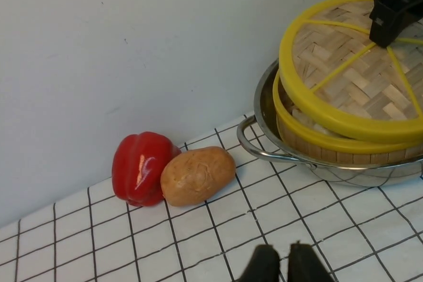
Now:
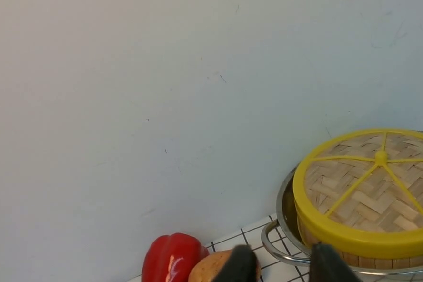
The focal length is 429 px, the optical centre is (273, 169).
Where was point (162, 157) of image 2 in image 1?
[123, 49]
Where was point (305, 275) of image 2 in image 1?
[281, 171]
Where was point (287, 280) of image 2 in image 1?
[263, 177]
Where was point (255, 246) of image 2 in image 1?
[231, 145]
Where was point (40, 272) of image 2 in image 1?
[3, 175]
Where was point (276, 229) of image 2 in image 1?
[251, 126]
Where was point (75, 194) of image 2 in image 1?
[29, 91]
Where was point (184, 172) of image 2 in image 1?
[148, 66]
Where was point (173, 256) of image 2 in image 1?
[143, 156]
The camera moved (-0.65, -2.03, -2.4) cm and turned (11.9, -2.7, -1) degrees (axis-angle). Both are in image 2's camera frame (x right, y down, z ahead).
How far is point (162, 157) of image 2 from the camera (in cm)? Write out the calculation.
In image 1: (123, 49)
Lens distortion: small
Without the rotation = (123, 49) rotated by (-11.9, 2.7, 1) degrees = (151, 140)
Parallax in y = 140 − 157 = -17 px
Pixels from centre = 140 − 169 = -29 px
Depth = (focal length × move down − pixels from centre × move ahead) / parallax = (429 × (-2.03) − (-29) × (-2.4)) / (-17) = (-870.87 − 69.6) / (-17) = -940.47 / (-17) = 55.3 cm
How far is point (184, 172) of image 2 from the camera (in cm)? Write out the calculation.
In image 1: (148, 66)
Lens distortion: small
Without the rotation = (148, 66) rotated by (-11.9, 2.7, 1) degrees = (174, 156)
Parallax in y = 156 − 172 = -16 px
Pixels from centre = 156 − 169 = -13 px
Depth = (focal length × move down − pixels from centre × move ahead) / parallax = (429 × (-2.03) − (-13) × (-2.4)) / (-16) = (-870.87 − 31.2) / (-16) = -902.07 / (-16) = 56.4 cm
